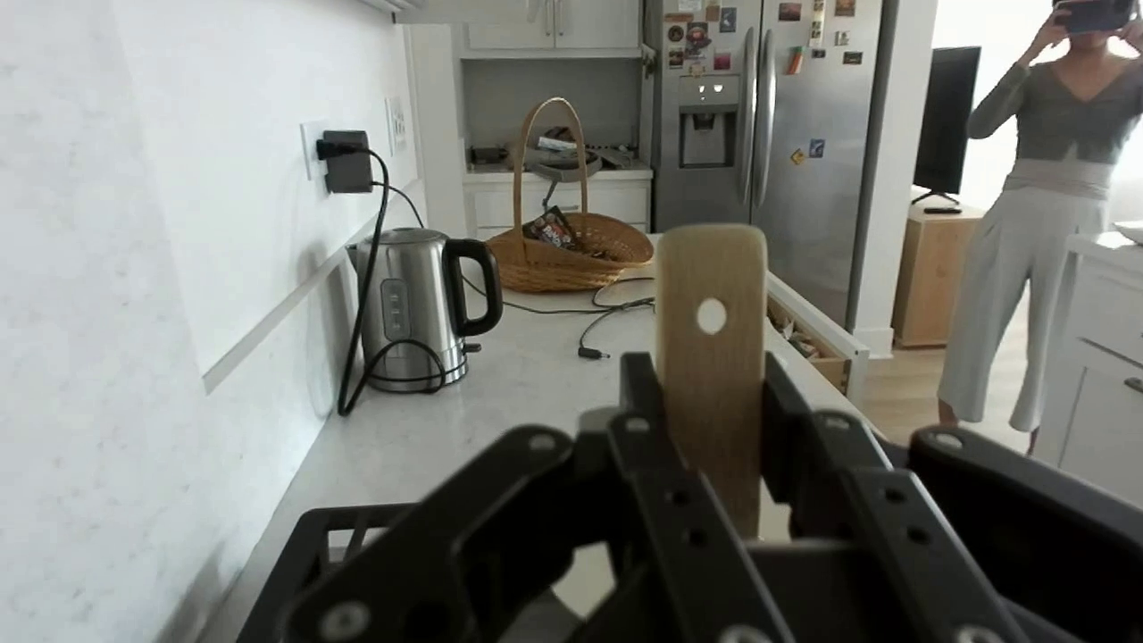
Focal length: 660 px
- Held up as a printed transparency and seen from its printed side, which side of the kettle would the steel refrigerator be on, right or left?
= right
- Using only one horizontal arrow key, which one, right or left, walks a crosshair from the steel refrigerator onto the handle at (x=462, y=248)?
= left
